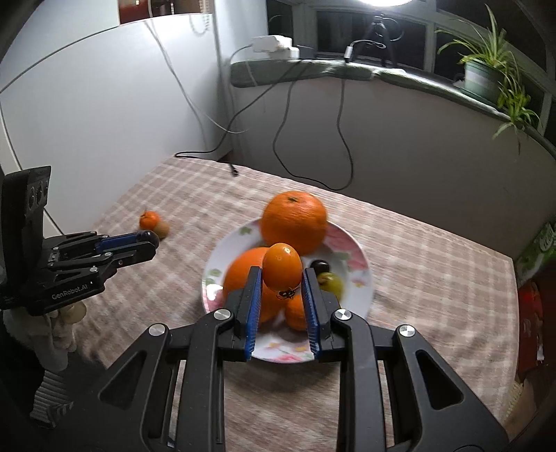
Seen from the camera, the plate at (358, 250) lies further off than the small oval orange fruit at (281, 269) by about 113 mm.
In the comparison between the point at (248, 328) and the point at (188, 314), the closer to the camera is the point at (248, 328).
From the lens, the point at (240, 327) is about 72 mm away.
Between the point at (245, 261) and the point at (368, 49), the more distant from the lens is the point at (368, 49).
